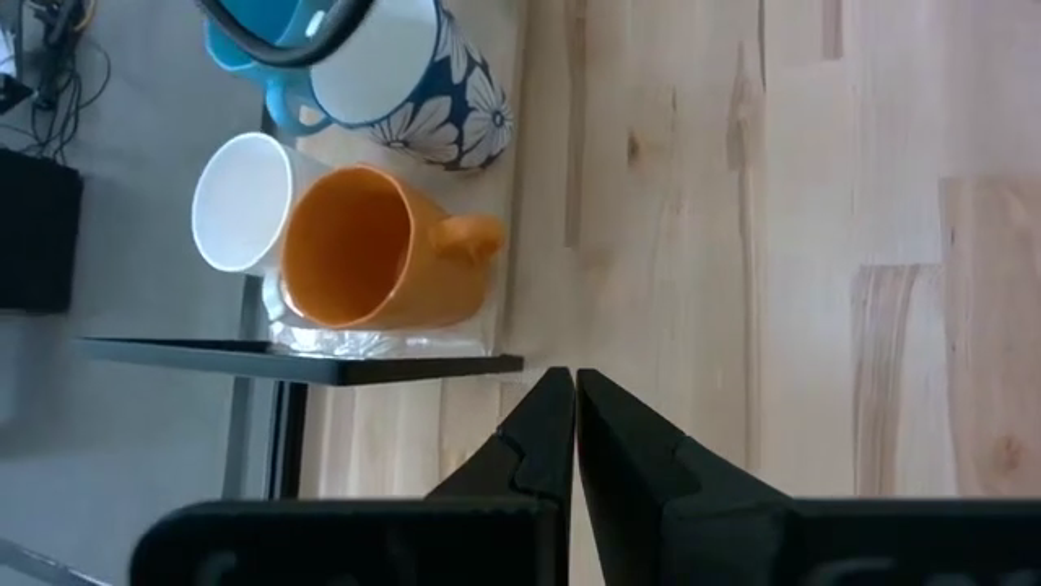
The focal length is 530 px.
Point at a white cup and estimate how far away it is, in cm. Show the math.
Location: (244, 199)
Endpoints: (213, 267), (281, 145)
Apparent span = sqrt((281 - 213)^2 + (267 - 145)^2) = 140 px
Real span: about 8.5 cm
Depth = focal length * real span / apparent span = 530 * 8.5 / 140 = 32.2 cm
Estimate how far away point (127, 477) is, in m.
1.877
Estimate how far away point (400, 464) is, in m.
0.407
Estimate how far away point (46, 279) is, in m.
2.089
